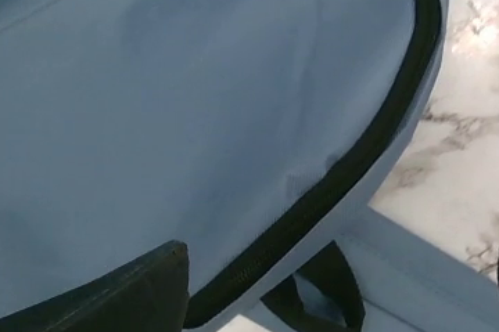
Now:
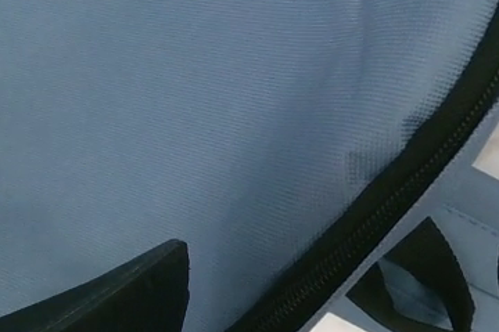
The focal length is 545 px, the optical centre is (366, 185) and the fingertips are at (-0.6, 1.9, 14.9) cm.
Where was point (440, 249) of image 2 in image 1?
[341, 267]
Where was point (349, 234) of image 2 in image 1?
[282, 231]
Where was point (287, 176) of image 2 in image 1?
[236, 195]
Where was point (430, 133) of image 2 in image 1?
[344, 166]
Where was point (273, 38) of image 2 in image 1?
[231, 98]
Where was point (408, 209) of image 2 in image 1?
[323, 216]
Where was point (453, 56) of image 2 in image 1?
[362, 117]
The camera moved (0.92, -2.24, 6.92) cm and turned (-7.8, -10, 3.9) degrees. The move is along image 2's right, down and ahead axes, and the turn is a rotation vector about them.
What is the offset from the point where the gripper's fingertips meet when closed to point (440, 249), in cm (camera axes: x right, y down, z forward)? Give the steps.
In image 1: (341, 267)
Lens distortion: small
With the camera's turn undone = (341, 267) rotated by (7.8, 10, -3.9) degrees = (439, 191)
Shift in y = 191 - 249 = -58 px
Pixels from centre = 191 - 185 = 6 px
Depth = (focal length * move down - pixels from centre * move ahead) / shift = (545 * (-2.24) - 6 * 6.92) / (-58) = (-1220.8 - 41.52) / (-58) = -1262.32 / (-58) = 21.8 cm
Right of the camera = (x - centre x) * depth / focal length = (440 - 366) * 21.8 / 545 = 3.0 cm
Down from the camera = (y - centre y) * depth / focal length = (249 - 185) * 21.8 / 545 = 2.6 cm
From the fingertips = (right, down, depth) - fingertips = (3.0, 2.6, 21.8) - (-0.6, 1.9, 14.9) = (3.6, 0.7, 6.9) cm
Would closing now pinch that exact spot? no
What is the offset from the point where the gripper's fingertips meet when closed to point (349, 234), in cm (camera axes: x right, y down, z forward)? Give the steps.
In image 1: (282, 231)
Lens distortion: small
With the camera's turn undone = (282, 231) rotated by (7.8, 10, -3.9) degrees = (379, 159)
Shift in y = 159 - 234 = -75 px
Pixels from centre = 159 - 185 = -26 px
Depth = (focal length * move down - pixels from centre * move ahead) / shift = (545 * (-2.24) - (-26) * 6.92) / (-75) = (-1220.8 - (-179.92)) / (-75) = -1040.88 / (-75) = 13.9 cm
Right of the camera = (x - centre x) * depth / focal length = (349 - 366) * 13.9 / 545 = -0.4 cm
Down from the camera = (y - centre y) * depth / focal length = (234 - 185) * 13.9 / 545 = 1.2 cm
From the fingertips = (right, down, depth) - fingertips = (-0.4, 1.2, 13.9) - (-0.6, 1.9, 14.9) = (0.2, -0.7, -1.0) cm
Would closing now pinch that exact spot? maybe
